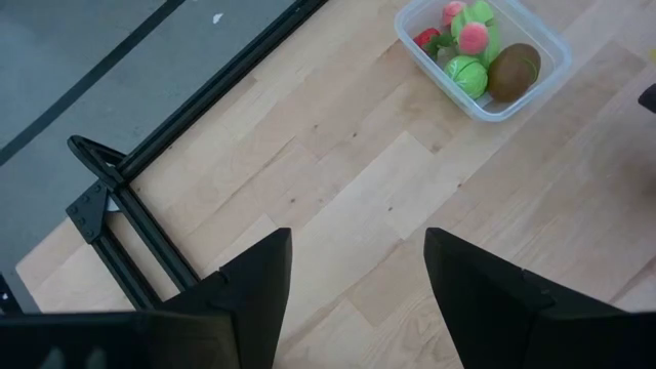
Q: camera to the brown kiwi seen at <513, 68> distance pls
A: It's about 352 millimeters away.
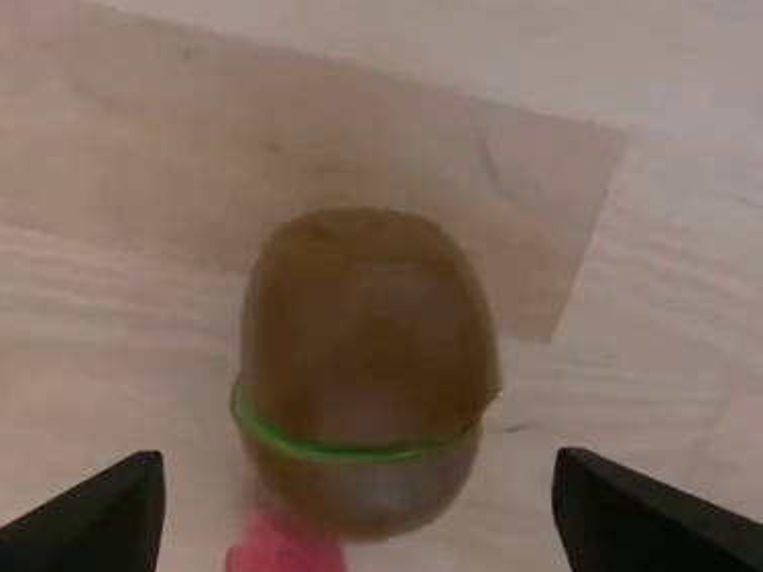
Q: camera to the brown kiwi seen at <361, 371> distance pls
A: It's about 110 millimeters away.
